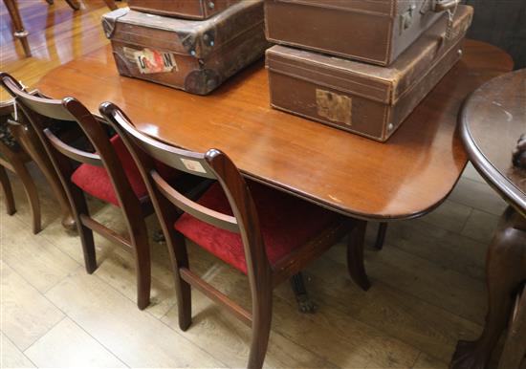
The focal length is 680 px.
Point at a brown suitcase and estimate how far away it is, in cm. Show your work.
Pixel: (362, 82)
Edge pixels: (271, 101), (460, 55)
Span in the image = sqrt((460 - 271)^2 + (101 - 55)^2) = 195 px
Real span: about 49.6 cm
Distance from the camera = focal length * real span / span in the image = 680 * 49.6 / 195 = 173.0 cm
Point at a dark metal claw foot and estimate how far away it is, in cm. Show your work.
Pixel: (301, 294)
Edge pixels: (295, 274), (309, 313)
Span in the image = sqrt((309 - 295)^2 + (313 - 274)^2) = 41 px
Real span: about 13.3 cm
Distance from the camera = focal length * real span / span in the image = 680 * 13.3 / 41 = 220.6 cm
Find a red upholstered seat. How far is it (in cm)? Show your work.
Pixel: (273, 225)
Edge pixels: (176, 228), (337, 215)
Span in the image = sqrt((337 - 176)^2 + (228 - 215)^2) = 162 px
Real span: about 44.8 cm
Distance from the camera = focal length * real span / span in the image = 680 * 44.8 / 162 = 188.0 cm
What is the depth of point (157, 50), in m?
2.04
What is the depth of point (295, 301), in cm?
226.6
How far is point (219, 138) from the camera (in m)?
1.81
